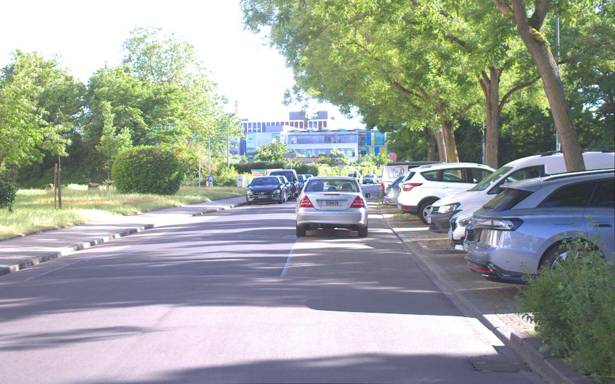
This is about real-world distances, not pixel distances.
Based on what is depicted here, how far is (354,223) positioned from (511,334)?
43.1 feet

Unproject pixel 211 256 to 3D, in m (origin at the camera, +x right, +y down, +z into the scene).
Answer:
(-1.85, 1.33, 21.54)

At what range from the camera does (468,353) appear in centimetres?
1011

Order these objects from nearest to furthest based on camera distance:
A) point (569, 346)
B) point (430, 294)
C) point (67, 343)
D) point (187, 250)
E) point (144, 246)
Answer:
point (569, 346) < point (67, 343) < point (430, 294) < point (187, 250) < point (144, 246)

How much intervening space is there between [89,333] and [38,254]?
11.9m

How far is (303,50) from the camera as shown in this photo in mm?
31416

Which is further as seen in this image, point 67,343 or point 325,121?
point 325,121

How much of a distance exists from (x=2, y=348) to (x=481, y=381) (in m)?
4.47

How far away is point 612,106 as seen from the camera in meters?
78.2

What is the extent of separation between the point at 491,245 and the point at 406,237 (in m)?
14.1

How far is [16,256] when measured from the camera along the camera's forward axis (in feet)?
70.8

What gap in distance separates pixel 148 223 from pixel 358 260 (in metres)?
17.3

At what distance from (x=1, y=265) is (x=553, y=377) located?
13.4 meters

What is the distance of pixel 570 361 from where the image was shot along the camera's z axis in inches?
349

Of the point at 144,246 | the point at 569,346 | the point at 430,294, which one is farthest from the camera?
the point at 144,246

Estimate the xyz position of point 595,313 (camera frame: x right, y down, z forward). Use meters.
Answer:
(2.21, 0.95, 8.37)

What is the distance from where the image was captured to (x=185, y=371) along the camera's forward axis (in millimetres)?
8771

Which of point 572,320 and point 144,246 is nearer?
point 572,320

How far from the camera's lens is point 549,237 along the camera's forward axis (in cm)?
1305

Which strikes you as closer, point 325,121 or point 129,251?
point 129,251

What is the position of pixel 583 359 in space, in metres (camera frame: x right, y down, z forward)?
(2.09, 1.28, 8.25)

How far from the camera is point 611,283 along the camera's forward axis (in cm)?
892

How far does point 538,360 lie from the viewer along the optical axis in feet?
30.6
